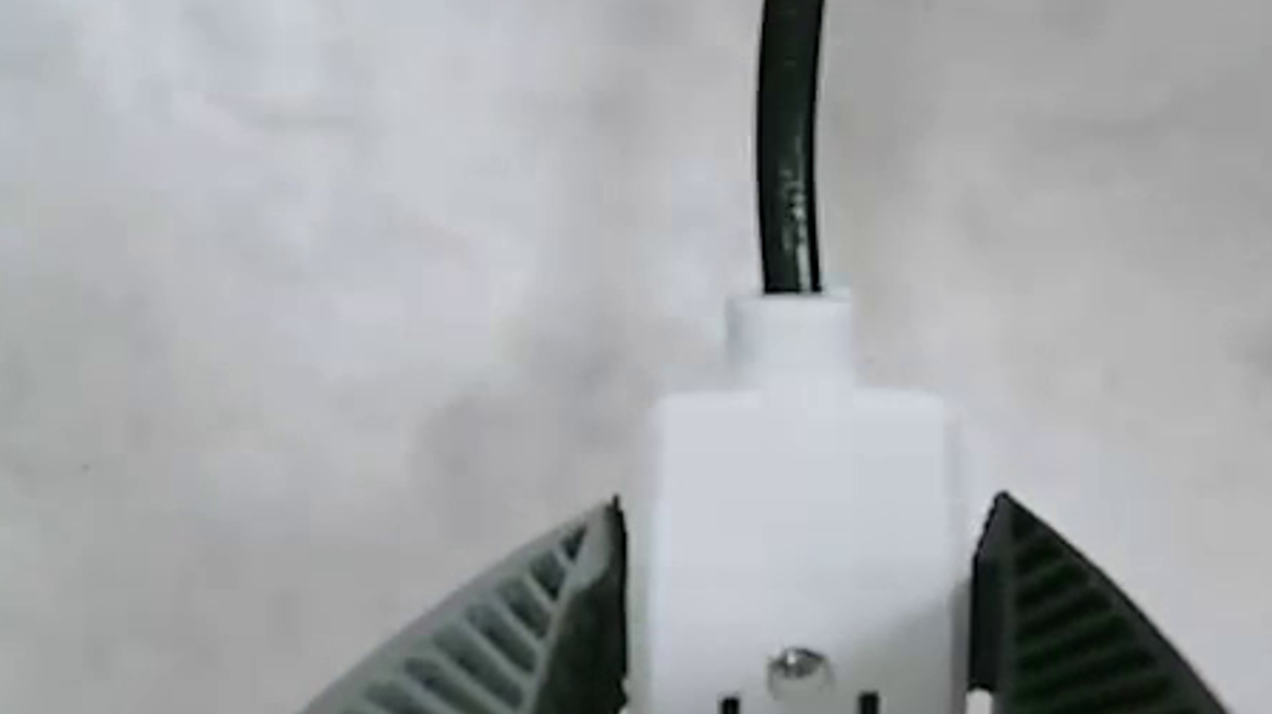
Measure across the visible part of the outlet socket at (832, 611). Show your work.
Actual size ≈ 3.0 cm
Edge pixels: (629, 616), (966, 608)
Size in the image = √((966 - 629)² + (616 - 608)²) = 337 px
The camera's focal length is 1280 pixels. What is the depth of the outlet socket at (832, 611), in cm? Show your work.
Depth = focal length × actual size / size in the image = 1280 × 3.0 / 337 = 11.4 cm
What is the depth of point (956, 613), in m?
0.113
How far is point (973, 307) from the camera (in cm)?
14.6
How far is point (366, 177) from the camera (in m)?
0.145
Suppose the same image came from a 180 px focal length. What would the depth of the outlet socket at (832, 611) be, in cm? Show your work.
Depth = focal length × actual size / size in the image = 180 × 3.0 / 337 = 1.6 cm
